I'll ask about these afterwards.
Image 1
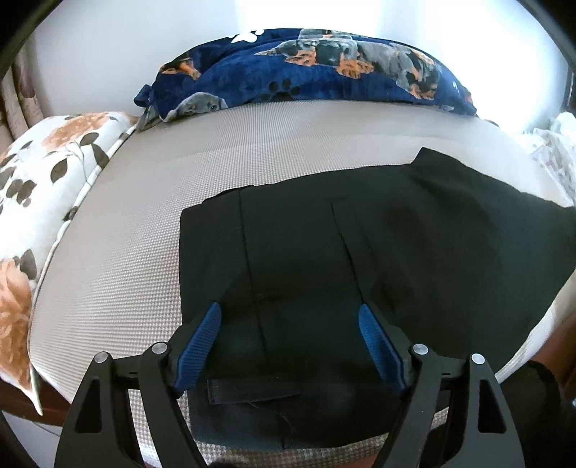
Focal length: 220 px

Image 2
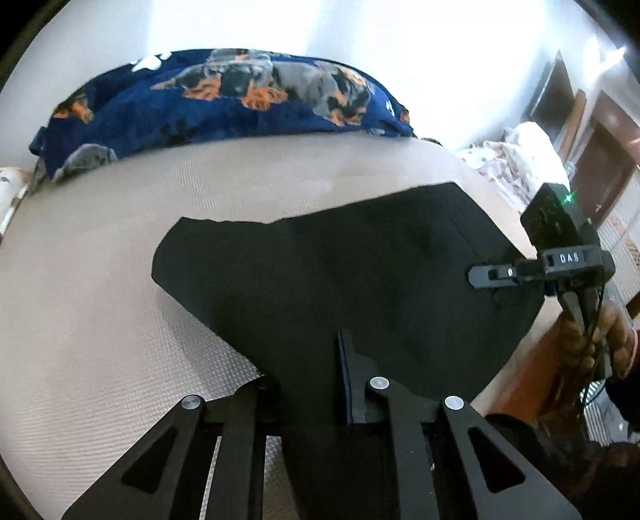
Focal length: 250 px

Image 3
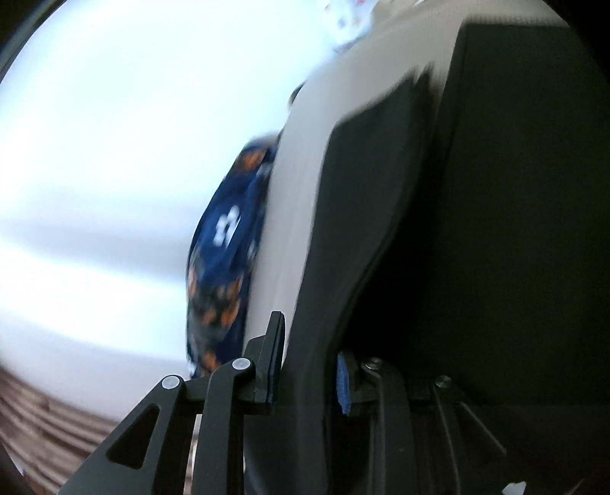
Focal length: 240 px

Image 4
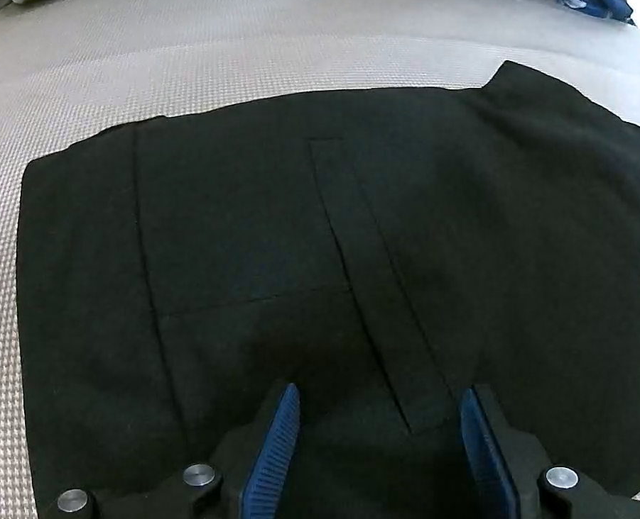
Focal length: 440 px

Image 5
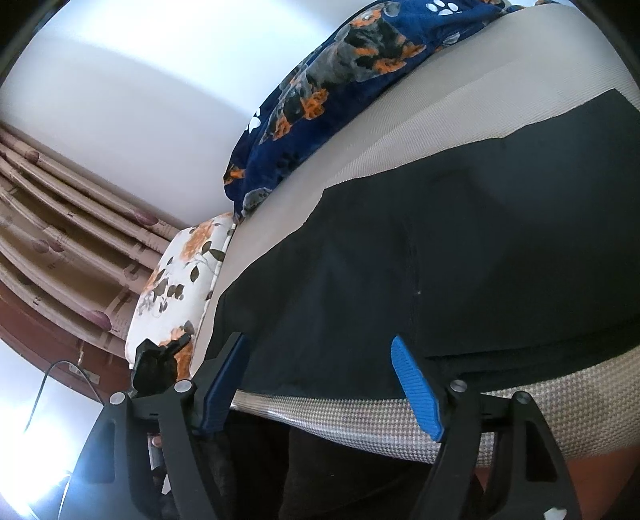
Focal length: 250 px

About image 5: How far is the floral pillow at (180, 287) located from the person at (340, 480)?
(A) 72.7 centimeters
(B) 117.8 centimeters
A
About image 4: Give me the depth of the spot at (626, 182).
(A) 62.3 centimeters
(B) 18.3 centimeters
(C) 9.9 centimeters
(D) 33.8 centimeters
B
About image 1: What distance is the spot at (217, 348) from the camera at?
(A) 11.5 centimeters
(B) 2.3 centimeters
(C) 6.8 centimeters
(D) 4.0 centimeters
A
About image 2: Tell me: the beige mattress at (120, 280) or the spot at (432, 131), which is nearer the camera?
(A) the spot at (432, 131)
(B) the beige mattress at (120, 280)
B
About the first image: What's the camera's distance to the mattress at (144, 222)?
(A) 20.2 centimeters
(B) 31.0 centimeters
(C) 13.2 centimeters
A
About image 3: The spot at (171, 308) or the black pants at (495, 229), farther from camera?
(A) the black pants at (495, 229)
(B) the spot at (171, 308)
B
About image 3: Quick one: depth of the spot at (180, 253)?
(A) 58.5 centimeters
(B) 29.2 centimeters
A
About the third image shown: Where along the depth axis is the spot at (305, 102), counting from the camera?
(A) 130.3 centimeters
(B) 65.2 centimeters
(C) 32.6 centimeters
C
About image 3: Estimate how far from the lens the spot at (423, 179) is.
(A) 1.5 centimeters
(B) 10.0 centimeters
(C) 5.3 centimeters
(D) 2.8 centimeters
B
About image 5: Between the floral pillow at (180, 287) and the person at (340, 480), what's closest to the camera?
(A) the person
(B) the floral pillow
A
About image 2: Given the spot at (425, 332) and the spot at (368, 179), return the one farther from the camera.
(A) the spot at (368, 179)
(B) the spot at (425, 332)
A
